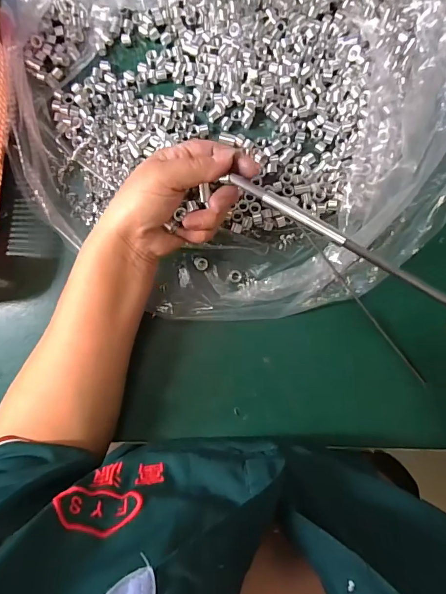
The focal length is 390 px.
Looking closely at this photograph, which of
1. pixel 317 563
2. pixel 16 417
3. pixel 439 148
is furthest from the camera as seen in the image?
pixel 439 148

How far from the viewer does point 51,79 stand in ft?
1.281

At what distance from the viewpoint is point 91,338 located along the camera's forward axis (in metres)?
0.314

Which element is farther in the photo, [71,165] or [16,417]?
[71,165]

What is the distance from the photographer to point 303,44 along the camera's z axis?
1.298ft

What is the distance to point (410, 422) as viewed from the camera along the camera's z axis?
403 mm

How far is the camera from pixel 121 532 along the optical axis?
0.682ft

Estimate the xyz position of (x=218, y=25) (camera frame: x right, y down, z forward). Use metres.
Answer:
(-0.005, -0.285, 0.390)

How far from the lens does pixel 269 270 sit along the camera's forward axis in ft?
1.282

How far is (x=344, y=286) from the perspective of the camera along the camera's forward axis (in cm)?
38.7

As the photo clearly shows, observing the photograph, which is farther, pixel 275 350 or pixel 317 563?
pixel 275 350

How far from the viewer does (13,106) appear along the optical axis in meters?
0.368

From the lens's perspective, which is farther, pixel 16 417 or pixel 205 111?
pixel 205 111

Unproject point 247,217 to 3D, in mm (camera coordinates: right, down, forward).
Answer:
(25, -82, 389)

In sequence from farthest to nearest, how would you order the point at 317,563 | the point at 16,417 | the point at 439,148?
the point at 439,148
the point at 16,417
the point at 317,563

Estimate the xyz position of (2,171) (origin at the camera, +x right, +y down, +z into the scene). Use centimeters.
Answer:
(-22.1, -12.7, 37.7)

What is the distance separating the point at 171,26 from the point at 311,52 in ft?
0.493

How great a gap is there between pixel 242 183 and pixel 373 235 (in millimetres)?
153

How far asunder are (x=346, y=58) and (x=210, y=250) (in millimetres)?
245

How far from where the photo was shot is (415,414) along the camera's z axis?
402 mm

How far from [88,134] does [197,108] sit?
11.6 cm

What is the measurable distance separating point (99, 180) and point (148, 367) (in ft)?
0.648
